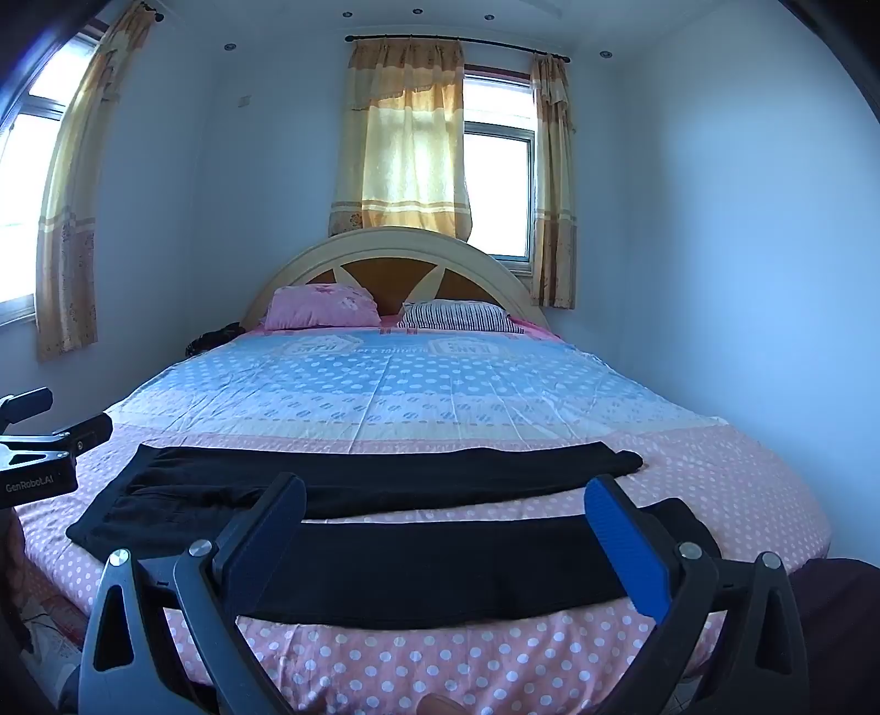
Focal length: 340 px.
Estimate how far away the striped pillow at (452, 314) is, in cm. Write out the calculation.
Actual span ≈ 53.5 cm
Endpoints: (403, 312), (509, 317)
Span in the image = √((509 - 403)² + (317 - 312)²) = 106 px
Distance from the camera = focal length × actual span / span in the image = 340 × 53.5 / 106 = 171.6 cm
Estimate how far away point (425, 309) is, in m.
1.71
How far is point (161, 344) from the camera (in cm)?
159.3
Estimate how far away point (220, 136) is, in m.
1.54
